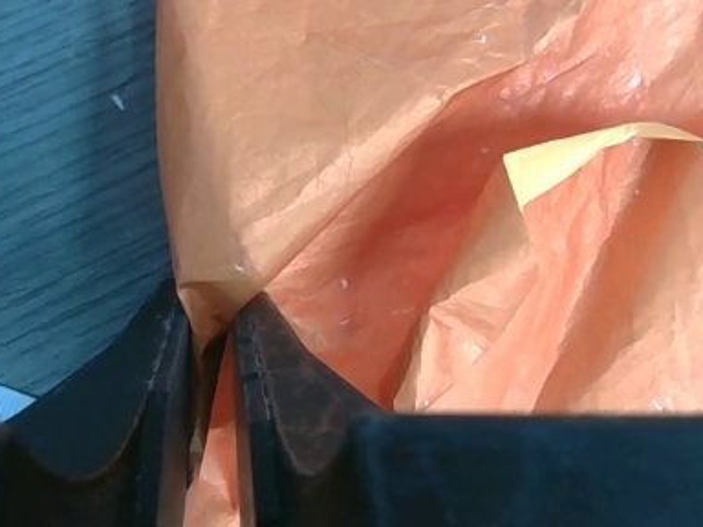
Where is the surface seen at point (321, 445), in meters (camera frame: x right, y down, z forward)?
(-0.003, 0.017, 0.077)

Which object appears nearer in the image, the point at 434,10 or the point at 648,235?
the point at 434,10

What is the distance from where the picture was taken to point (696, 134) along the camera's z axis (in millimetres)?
185

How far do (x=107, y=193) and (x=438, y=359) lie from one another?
70 millimetres

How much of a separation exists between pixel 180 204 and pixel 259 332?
0.027m

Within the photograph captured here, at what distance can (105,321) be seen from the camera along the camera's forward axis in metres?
0.147

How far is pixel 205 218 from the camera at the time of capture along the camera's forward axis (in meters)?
0.129

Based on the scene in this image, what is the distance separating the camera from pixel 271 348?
111mm

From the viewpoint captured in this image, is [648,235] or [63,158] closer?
[63,158]

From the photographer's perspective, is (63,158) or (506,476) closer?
(506,476)

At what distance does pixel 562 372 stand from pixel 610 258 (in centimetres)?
2.7

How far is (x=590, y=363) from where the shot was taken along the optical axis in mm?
187

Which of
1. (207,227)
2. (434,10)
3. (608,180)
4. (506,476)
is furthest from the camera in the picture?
(608,180)

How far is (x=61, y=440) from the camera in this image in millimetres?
76

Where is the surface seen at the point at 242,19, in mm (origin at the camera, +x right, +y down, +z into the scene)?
(-19, -43, 135)

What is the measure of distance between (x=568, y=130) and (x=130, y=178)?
9.1 cm

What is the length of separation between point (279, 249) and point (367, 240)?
0.094 feet

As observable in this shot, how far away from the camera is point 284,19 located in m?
0.139

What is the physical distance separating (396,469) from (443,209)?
0.130 m

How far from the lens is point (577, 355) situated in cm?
18.7

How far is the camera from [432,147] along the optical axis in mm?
159

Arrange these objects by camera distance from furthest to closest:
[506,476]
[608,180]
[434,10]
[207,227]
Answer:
[608,180], [434,10], [207,227], [506,476]

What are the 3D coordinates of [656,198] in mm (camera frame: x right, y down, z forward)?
(66, -15, 185)
